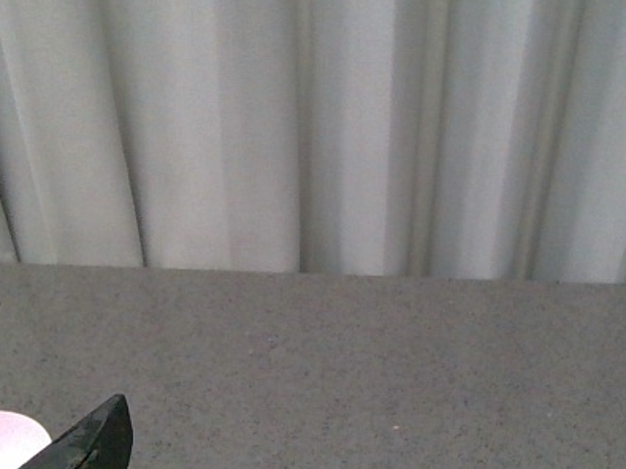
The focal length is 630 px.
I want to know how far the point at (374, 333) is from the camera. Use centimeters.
60.1

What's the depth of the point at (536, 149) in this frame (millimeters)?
655

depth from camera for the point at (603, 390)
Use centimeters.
52.7

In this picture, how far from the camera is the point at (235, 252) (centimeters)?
69.8

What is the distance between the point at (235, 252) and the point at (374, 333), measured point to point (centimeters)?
18.9

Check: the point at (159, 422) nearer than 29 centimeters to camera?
Nope.

